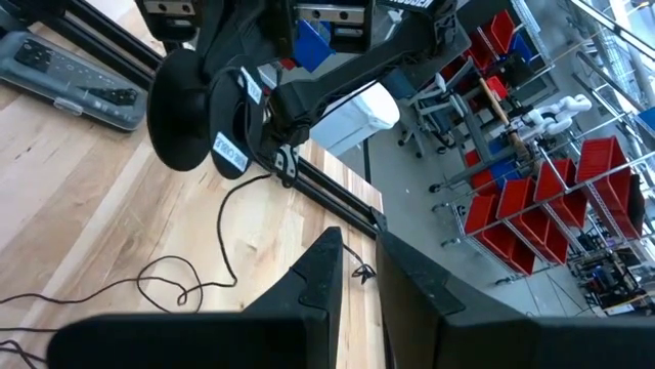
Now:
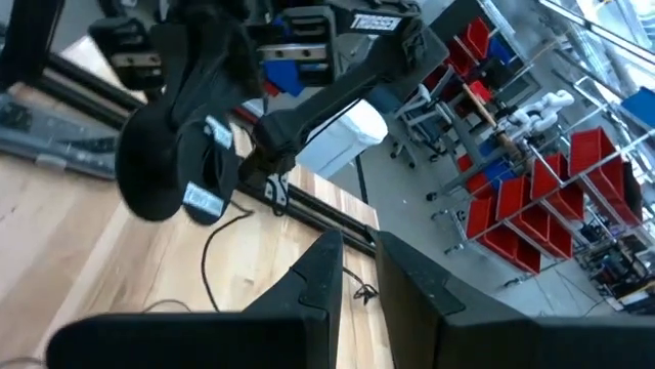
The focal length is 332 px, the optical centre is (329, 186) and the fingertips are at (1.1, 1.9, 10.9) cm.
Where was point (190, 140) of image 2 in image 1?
[223, 89]
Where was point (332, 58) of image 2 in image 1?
[369, 24]
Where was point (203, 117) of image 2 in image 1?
[238, 67]
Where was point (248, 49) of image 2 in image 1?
[285, 6]
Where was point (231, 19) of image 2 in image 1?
out of view
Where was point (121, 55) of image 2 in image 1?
[153, 1]
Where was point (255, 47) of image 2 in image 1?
[292, 4]
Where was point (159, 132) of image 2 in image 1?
[190, 81]
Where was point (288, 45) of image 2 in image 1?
[325, 6]
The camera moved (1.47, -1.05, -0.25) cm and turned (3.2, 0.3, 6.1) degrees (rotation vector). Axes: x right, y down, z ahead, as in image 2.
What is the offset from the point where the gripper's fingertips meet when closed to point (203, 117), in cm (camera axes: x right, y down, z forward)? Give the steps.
Match in image 1: (238, 67)
Lens distortion: small
Corrected for the turn = (238, 67) rotated by (-3.2, -0.3, -6.1) degrees = (227, 98)
Parallax in x = 227 - 203 = 24 px
Pixels from centre = 227 - 329 = -102 px
Depth = (focal length * move right - pixels from centre * move ahead) / parallax = (332 * 1.47 - (-102) * (-0.25)) / 24 = (488.04 - 25.5) / 24 = 462.54 / 24 = 19.3 cm
Right of the camera = (x - centre x) * depth / focal length = (203 - 329) * 19.3 / 332 = -7.3 cm
Down from the camera = (y - centre y) * depth / focal length = (117 - 186) * 19.3 / 332 = -4.0 cm
From the fingertips = (right, down, depth) - fingertips = (-7.3, -4.0, 19.3) - (1.1, 1.9, 10.9) = (-8.4, -5.9, 8.4) cm
Would the fingertips close on that exact spot? no
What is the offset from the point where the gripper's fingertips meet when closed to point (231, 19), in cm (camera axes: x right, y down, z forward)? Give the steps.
Match in image 1: out of view, so can't triangulate
Depth by eye ~ 21.7 cm
Right of the camera = (x - centre x) * depth / focal length = (231 - 329) * 21.7 / 332 = -6.4 cm
Down from the camera = (y - centre y) * depth / focal length = (19 - 186) * 21.7 / 332 = -10.9 cm
From the fingertips = (right, down, depth) - fingertips = (-6.4, -10.9, 21.7) - (1.1, 1.9, 10.9) = (-7.5, -12.8, 10.8) cm
Would the fingertips close on that exact spot? no
